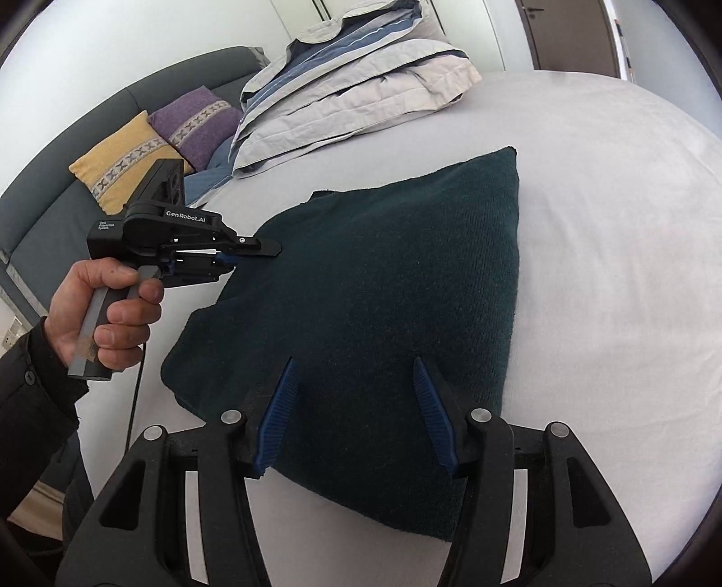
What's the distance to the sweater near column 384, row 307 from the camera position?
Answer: The depth of the sweater near column 384, row 307 is 15.2 centimeters.
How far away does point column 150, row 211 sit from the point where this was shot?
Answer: Point column 150, row 211 appears at a camera distance of 16.4 centimeters.
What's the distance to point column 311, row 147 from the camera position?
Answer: From the viewpoint of this photo, point column 311, row 147 is 59.6 centimeters away.
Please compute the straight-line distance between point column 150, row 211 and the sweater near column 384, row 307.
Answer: From point column 150, row 211 to the sweater near column 384, row 307 it is 18.2 centimeters.
